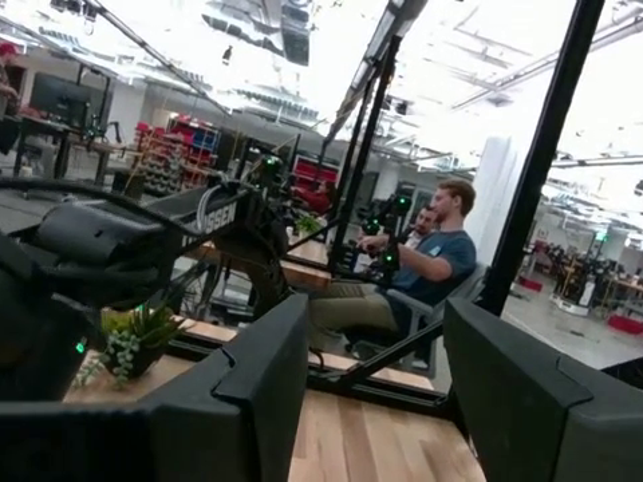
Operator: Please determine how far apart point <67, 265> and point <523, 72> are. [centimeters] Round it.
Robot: That's roughly 496cm.
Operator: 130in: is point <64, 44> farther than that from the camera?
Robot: Yes
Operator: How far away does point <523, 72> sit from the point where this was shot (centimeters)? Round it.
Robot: The depth is 434cm.
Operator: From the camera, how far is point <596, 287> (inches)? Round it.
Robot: Roughly 182in.
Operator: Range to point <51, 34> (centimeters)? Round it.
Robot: 508cm or so.
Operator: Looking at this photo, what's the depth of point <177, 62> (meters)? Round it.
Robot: It's roughly 5.24m from the lens.
